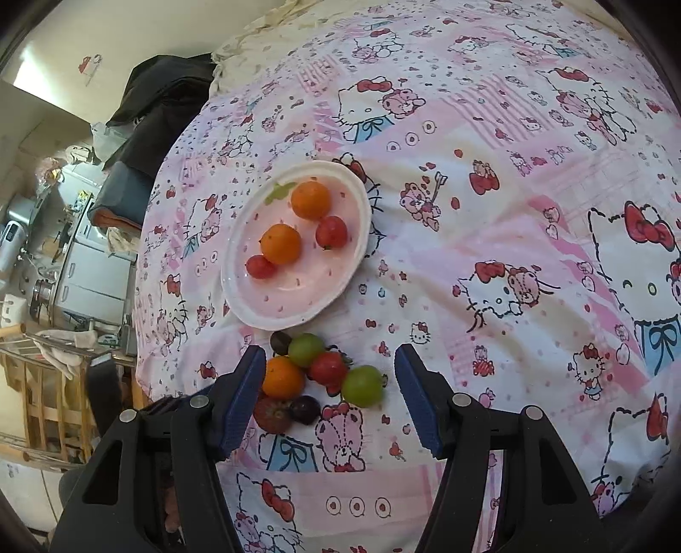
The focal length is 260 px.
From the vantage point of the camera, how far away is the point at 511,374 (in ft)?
0.44

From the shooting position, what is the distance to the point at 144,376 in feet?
1.24

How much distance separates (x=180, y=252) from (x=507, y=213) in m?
0.46

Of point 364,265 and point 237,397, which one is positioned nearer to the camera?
point 237,397

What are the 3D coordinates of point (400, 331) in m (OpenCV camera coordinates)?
(0.055, 0.038, 0.200)

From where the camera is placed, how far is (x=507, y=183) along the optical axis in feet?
0.54

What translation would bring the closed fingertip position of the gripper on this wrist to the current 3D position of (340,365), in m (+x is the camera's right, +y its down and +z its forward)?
(0.007, 0.030, 0.074)

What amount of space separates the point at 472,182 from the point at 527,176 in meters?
0.05

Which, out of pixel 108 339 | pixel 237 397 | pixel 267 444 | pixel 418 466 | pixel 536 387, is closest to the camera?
pixel 237 397

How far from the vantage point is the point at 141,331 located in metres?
0.42

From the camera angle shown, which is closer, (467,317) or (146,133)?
(467,317)

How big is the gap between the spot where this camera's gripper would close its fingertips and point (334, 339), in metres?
0.10

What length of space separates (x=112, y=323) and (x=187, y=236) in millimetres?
2352

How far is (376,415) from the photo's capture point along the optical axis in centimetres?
17.9

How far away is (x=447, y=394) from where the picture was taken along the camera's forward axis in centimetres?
7.9

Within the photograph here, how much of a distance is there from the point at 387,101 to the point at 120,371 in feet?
6.16

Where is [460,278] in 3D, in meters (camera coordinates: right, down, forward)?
(0.096, -0.003, 0.177)

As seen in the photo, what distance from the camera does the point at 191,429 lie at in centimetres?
6.0

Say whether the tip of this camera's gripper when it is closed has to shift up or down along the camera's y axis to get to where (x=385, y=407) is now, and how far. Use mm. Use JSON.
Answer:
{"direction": "down", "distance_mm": 56}

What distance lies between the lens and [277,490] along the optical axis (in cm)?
18.5

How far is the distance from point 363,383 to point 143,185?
2.315 feet

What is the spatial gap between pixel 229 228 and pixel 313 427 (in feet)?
0.92

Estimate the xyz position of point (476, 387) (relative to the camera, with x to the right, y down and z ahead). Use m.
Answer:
(0.098, 0.070, 0.145)

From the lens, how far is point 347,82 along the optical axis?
314 mm

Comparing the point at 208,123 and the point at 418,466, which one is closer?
the point at 418,466

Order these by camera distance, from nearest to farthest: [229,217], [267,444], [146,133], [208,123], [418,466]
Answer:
[418,466], [267,444], [229,217], [208,123], [146,133]

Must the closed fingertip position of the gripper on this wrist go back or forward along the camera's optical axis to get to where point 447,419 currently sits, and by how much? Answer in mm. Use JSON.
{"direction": "back", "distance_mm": 61}
